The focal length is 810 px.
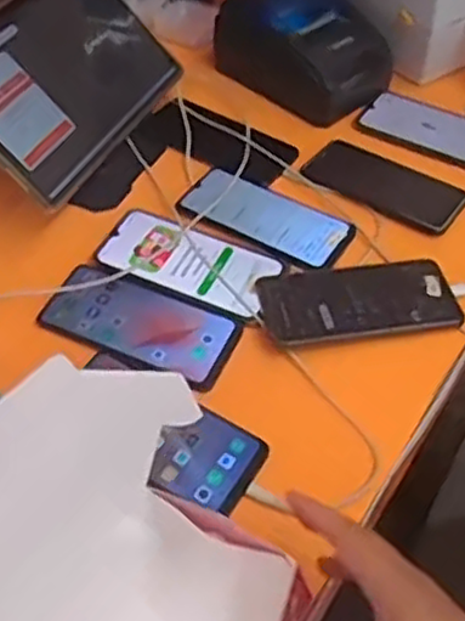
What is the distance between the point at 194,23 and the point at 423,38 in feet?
0.957

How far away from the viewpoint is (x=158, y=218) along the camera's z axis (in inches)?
29.92

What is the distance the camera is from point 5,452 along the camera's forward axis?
0.489 m

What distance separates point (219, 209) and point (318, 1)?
293 mm

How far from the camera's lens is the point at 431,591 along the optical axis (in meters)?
0.454

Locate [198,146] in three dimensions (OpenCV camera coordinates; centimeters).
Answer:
(-3.6, -17.3, 83.9)

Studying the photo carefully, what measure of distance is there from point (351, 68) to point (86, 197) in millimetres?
326

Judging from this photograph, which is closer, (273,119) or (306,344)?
(306,344)

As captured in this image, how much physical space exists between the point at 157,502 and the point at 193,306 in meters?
0.206

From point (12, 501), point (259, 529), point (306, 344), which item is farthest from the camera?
point (306, 344)

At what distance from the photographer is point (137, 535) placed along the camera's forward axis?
1.698 feet

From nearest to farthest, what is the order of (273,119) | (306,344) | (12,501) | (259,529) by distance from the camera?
(12,501) → (259,529) → (306,344) → (273,119)

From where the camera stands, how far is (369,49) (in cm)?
88.3

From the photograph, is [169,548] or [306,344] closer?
[169,548]

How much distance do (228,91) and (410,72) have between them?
220mm

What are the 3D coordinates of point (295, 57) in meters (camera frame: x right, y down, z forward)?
(0.068, -0.271, 0.844)

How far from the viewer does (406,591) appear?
44.2 centimetres

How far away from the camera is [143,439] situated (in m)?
0.530

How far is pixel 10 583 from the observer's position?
0.480 m

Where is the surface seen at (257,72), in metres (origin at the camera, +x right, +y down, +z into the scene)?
(0.029, -0.268, 0.888)

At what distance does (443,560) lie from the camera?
4.390ft

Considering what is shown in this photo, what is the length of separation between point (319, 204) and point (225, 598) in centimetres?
39.3

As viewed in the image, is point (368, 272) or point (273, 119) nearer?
point (368, 272)
